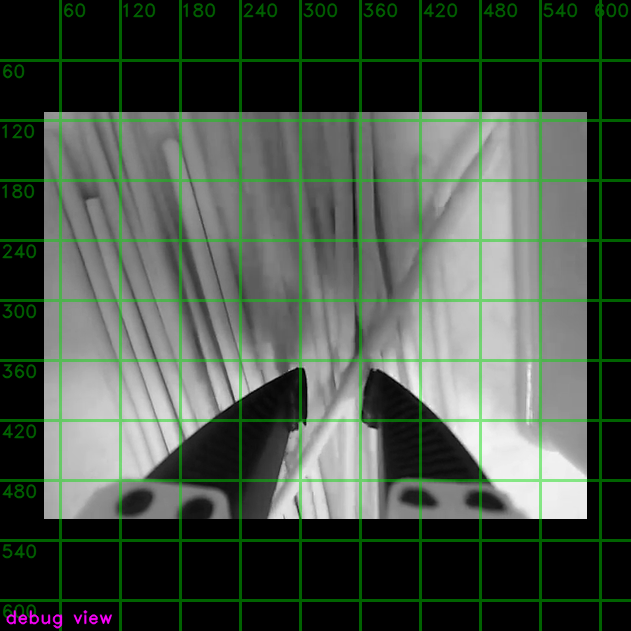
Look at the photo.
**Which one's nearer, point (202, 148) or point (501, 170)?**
Point (202, 148), by the look of it.

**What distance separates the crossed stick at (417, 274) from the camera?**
Depth: 15.3 cm.

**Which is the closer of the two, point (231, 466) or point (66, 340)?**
That's point (231, 466).

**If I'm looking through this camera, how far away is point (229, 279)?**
Looks like 13.9 cm.

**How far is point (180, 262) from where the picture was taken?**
About 13.6 cm.

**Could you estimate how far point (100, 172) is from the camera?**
12.0 cm from the camera.

